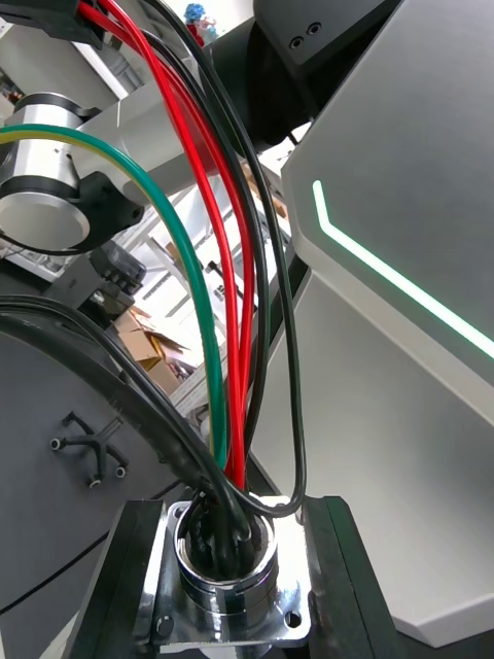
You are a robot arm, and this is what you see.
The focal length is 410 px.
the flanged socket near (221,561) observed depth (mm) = 85
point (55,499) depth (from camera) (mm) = 1611
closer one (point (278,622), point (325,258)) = point (278,622)
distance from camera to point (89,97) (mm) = 2586
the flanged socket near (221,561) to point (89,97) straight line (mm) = 3103
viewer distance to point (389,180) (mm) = 147
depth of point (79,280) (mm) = 2798
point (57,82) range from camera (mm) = 2448
